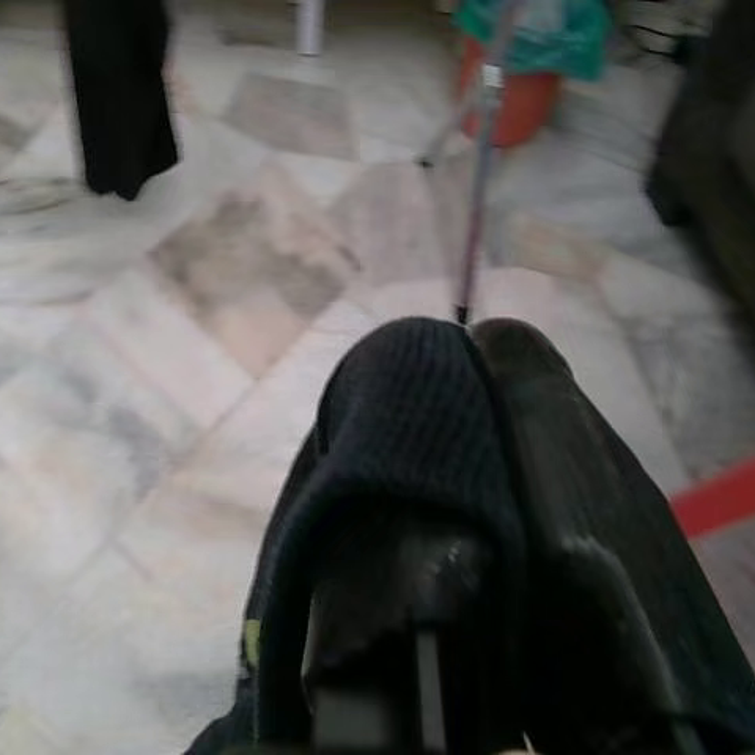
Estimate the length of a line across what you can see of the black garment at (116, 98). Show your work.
Real size ≈ 11.7 cm
Edge pixels: (78, 101), (165, 95)
Size in pixels = sqrt((165 - 78)^2 + (101 - 95)^2) = 87 px
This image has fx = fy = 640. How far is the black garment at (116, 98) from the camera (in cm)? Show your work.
Depth = focal length * real size / size in pixels = 640 * 11.7 / 87 = 86.1 cm
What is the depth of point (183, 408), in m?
0.92
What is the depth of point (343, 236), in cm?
115.6
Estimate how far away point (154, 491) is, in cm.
85.0
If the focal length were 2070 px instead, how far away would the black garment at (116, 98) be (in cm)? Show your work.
Depth = focal length * real size / size in pixels = 2070 * 11.7 / 87 = 278.4 cm
